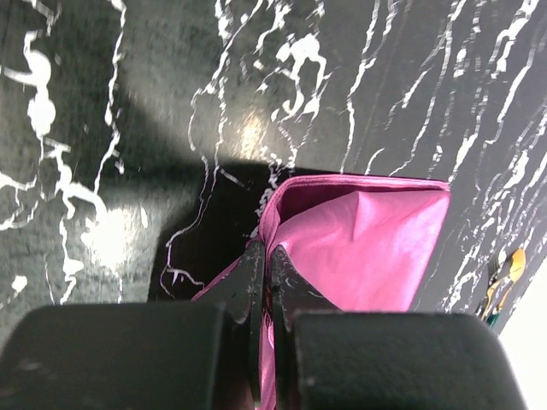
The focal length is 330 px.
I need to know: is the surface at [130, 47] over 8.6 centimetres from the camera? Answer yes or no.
Yes
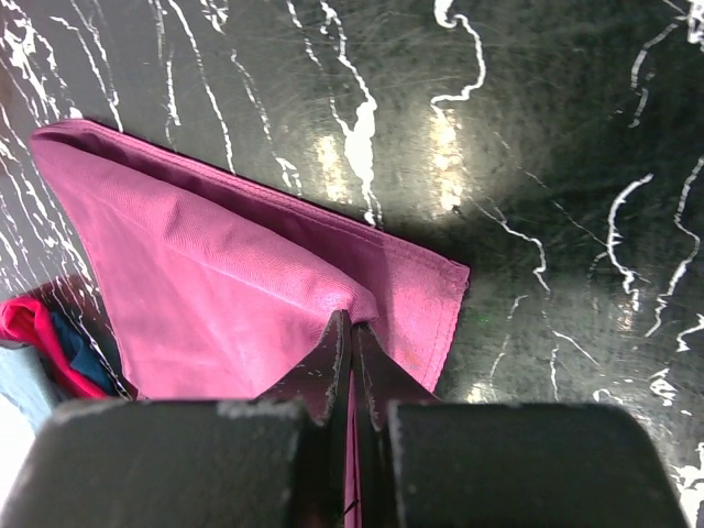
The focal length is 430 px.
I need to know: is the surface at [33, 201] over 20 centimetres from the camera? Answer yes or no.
Yes
